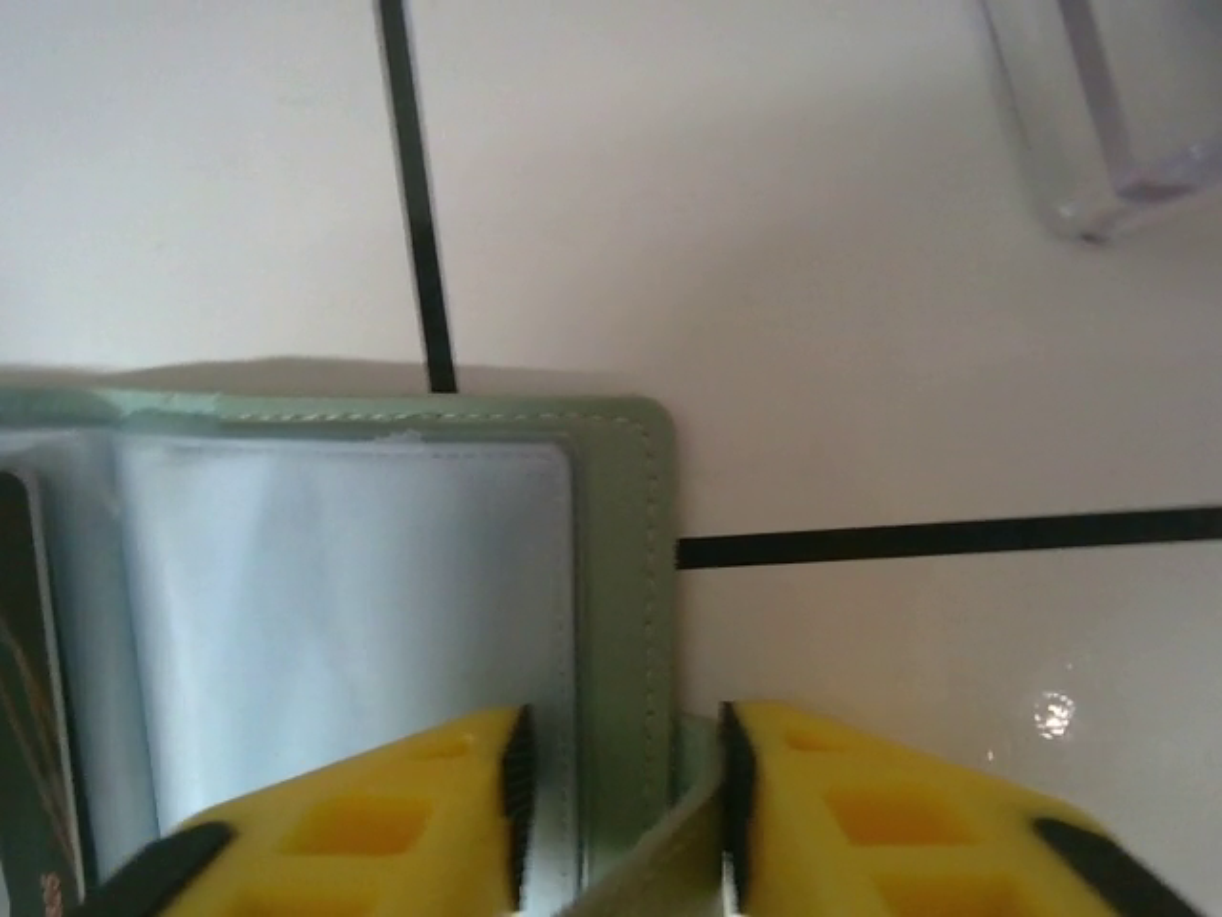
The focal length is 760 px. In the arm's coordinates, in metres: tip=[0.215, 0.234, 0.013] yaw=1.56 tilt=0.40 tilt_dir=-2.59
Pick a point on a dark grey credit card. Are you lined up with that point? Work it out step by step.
Dark grey credit card: at (41, 841)
Spot straight below the gripper: (627, 745)
Offset right in the picture ≈ -0.078 m
Offset up in the picture ≈ -0.015 m
Picture right, in the arm's axes = (cos(yaw), sin(yaw)) = (cos(1.56), sin(1.56)) = (0.011, 1.000)
Picture up, in the arm's axes = (-sin(yaw), cos(yaw)) = (-1.000, 0.011)
Move = offset right * picture right + offset up * picture up = -0.078 * (0.011, 1.000) + (-0.015) * (-1.000, 0.011) = (0.014, -0.078) m
Goal = tip + move = (0.215, 0.234) + (0.014, -0.078) = (0.229, 0.156) m
Distance to move = sqrt(0.014^2 + (-0.078)^2) = 0.079 m
Lined up (within 0.02 m)? 0.079 >= 0.02, so no
